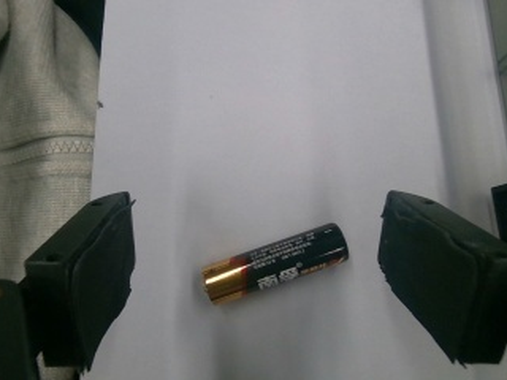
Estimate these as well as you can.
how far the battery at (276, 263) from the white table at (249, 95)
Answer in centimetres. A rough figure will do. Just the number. 7
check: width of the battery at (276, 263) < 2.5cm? yes
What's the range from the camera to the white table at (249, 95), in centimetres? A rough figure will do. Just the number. 14
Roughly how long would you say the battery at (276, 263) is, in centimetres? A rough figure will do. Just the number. 5
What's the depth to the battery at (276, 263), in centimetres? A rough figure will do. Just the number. 11
